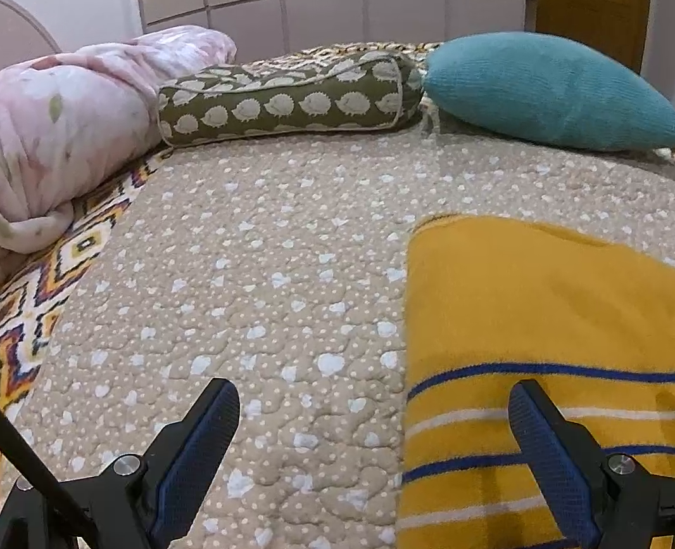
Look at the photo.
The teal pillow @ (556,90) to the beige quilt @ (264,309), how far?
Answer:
Estimated: 454 mm.
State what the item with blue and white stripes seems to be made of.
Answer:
It seems to be made of a soft knit or fleece-like fabric.
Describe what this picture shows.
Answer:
A two-fingered gripper is over a bed with a beige quilted cover, where a folded mustard-yellow striped cloth item lies at the right, with an olive patterned bolster, a teal pillow and a bundled pink and white floral blanket farther back.
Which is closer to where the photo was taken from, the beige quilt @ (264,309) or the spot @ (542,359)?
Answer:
Going with the spot @ (542,359).
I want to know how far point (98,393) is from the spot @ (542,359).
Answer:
About 296 mm apart.
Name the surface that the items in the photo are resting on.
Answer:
A bed
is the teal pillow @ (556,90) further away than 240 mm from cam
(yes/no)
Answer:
yes
